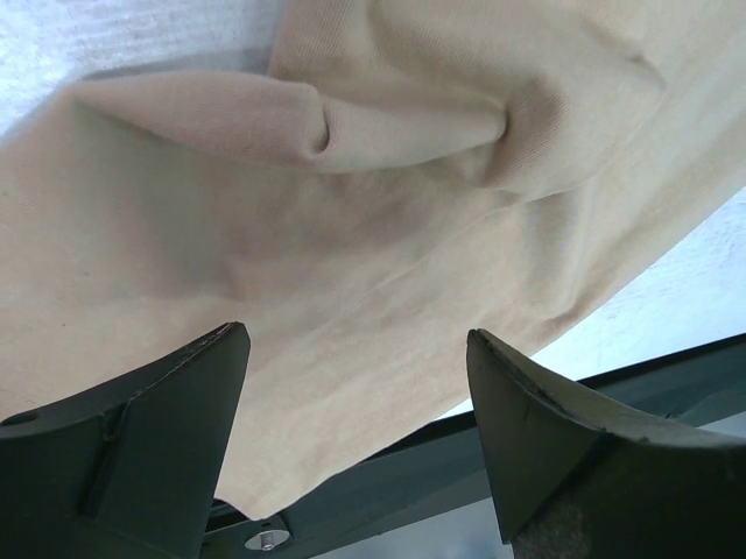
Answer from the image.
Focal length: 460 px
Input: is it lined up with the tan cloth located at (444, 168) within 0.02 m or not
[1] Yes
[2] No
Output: [2]
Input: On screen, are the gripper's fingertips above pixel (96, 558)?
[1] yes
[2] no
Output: [1]
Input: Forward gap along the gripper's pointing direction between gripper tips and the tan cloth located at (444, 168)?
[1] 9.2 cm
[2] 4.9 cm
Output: [2]
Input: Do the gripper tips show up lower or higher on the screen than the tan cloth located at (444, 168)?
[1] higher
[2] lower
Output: [2]
